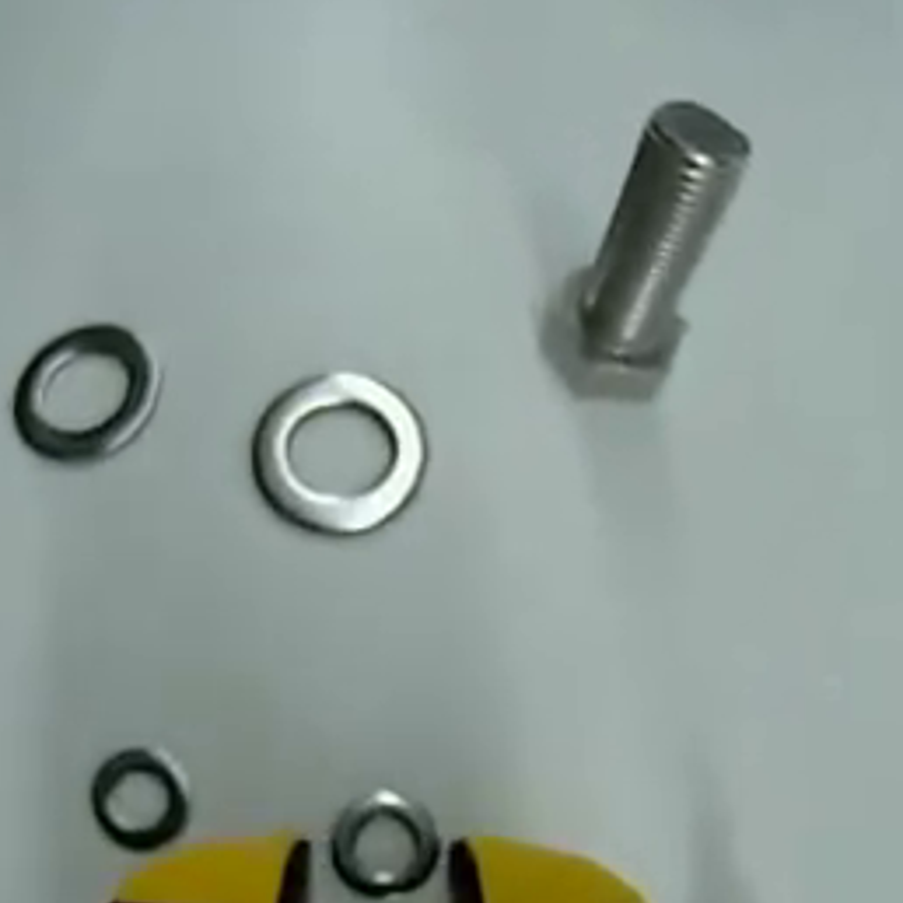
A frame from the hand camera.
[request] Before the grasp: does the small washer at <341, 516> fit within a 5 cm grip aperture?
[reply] yes
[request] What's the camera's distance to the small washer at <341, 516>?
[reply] 14.6 cm
